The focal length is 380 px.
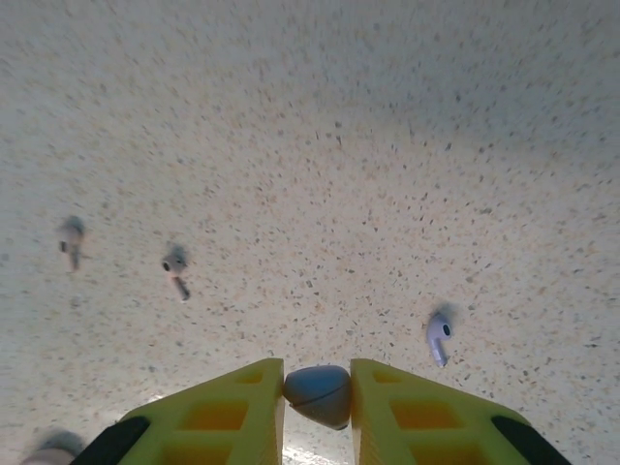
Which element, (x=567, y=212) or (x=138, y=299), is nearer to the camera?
(x=567, y=212)

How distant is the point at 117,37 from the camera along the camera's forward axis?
0.269 metres

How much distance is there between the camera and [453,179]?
24.0 cm

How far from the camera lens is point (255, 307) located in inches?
9.88

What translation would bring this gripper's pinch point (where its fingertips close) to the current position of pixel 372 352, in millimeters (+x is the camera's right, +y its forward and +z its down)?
(38, 149, 39)

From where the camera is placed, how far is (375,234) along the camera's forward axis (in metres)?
0.244

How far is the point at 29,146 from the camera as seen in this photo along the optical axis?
0.273 m

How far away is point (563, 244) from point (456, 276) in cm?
6.7

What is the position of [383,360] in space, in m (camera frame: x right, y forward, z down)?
(0.046, 0.241, 0.079)

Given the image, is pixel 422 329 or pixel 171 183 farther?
pixel 171 183

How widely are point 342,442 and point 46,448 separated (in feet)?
0.679

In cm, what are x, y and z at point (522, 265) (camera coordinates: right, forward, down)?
(13.1, 23.4, 1.8)

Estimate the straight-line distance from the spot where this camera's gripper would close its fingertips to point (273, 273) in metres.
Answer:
0.160

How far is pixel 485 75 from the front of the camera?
240 millimetres

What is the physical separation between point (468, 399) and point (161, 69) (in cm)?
27.9

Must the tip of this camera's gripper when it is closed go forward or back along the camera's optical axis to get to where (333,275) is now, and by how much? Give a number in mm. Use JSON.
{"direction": "forward", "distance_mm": 153}

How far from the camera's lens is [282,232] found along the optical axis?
0.251 meters

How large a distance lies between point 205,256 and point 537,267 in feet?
0.696

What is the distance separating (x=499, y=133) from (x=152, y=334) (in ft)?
0.866

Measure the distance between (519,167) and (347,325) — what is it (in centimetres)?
14.7

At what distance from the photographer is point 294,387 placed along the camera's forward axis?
3.62 inches

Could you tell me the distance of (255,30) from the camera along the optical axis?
258 millimetres

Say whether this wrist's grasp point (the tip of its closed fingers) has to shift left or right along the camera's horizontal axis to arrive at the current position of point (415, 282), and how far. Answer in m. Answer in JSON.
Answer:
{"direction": "right", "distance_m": 0.064}

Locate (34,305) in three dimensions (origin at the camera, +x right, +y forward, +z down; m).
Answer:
(-0.198, 0.269, 0.050)

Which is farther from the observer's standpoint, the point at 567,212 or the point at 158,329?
the point at 158,329
